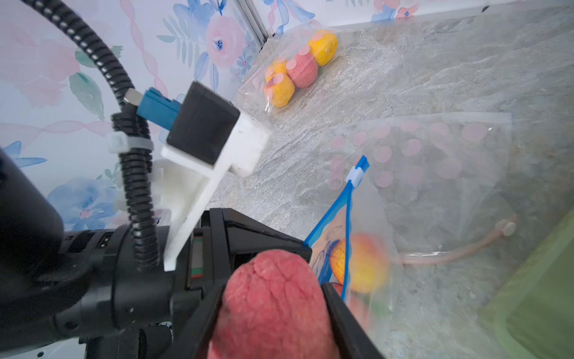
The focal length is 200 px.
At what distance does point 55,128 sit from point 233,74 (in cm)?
46.6

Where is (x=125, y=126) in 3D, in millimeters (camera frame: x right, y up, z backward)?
(-70, 24, -95)

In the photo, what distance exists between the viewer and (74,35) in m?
0.089

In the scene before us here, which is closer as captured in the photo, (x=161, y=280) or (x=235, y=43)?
(x=161, y=280)

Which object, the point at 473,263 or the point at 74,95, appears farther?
the point at 74,95

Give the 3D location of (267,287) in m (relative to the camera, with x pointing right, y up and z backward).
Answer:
(-0.003, -0.036, -0.072)

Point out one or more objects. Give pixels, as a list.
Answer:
- bag (369, 236)

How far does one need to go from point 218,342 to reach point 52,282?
90mm

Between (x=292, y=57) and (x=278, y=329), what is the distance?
49.3 centimetres

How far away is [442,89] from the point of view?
1.084 feet

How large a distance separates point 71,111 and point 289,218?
489 mm

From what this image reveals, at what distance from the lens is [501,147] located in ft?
0.873

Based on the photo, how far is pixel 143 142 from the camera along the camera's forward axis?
100 millimetres

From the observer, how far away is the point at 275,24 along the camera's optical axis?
24.71 inches

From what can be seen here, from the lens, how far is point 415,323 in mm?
241

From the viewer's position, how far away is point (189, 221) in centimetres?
11.0

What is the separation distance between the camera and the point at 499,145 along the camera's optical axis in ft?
0.879

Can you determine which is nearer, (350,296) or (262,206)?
(350,296)
